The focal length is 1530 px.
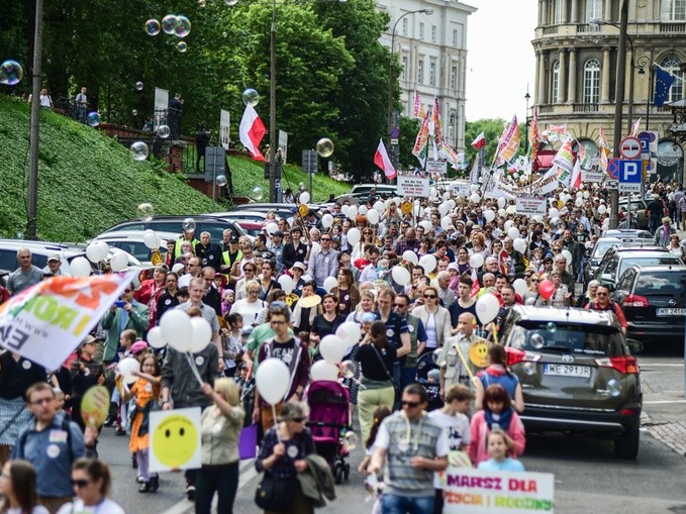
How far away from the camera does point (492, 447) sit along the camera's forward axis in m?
9.24

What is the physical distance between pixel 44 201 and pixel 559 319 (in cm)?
2387

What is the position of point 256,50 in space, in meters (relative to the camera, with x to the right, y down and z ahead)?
(-4.43, -10.50, 77.71)

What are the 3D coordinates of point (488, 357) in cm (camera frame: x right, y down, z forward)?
(113, 79, 1188)

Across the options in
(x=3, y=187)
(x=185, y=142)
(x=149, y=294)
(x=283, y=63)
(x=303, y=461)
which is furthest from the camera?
(x=283, y=63)

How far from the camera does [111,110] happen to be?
5755 centimetres

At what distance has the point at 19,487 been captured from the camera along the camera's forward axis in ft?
25.8

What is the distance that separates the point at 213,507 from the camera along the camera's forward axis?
12475 mm

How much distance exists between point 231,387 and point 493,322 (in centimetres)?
749

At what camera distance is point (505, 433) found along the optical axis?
9822 millimetres

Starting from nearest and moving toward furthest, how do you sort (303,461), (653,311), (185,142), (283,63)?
(303,461), (653,311), (185,142), (283,63)

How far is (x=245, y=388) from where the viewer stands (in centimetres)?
1362

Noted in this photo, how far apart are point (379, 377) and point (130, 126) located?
44200 mm

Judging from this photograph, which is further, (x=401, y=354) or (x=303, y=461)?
(x=401, y=354)

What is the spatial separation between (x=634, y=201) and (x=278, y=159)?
14707mm

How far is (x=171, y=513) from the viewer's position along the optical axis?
1191 centimetres

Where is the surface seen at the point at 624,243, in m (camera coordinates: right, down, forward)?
(5.94, -0.28, 32.09)

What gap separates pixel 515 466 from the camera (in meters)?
9.28

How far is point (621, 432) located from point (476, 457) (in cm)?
518

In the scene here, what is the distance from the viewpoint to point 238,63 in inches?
2565

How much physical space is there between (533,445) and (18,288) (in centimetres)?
639

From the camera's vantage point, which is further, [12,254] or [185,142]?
[185,142]

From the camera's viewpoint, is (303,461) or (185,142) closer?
(303,461)
